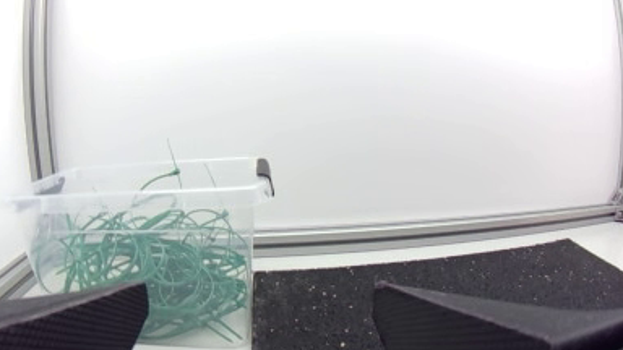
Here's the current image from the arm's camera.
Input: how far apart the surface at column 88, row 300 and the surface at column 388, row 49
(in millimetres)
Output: 623 millimetres
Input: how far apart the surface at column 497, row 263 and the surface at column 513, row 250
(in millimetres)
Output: 75 millimetres
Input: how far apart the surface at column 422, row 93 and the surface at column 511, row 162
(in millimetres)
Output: 256 millimetres
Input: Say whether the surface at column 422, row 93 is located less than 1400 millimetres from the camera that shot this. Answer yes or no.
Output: yes
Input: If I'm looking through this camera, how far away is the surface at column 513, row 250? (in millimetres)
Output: 564 millimetres
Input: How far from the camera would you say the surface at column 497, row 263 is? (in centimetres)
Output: 51.8 centimetres
